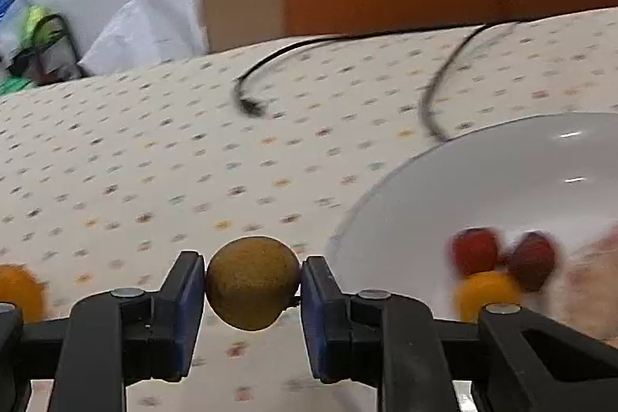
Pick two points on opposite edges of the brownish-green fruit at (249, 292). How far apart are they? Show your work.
Real span ≈ 2.1 cm
Opposite edges: (244, 329), (259, 236)
Apparent span = √((259 − 244)² + (329 − 236)²) = 94 px
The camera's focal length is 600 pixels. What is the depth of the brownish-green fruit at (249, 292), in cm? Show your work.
Depth = focal length × real span ÷ apparent span = 600 × 2.1 ÷ 94 = 13.4 cm
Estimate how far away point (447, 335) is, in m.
0.09
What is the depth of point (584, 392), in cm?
6.0
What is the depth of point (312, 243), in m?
0.29
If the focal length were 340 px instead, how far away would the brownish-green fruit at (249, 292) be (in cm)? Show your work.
Depth = focal length × real span ÷ apparent span = 340 × 2.1 ÷ 94 = 7.6 cm
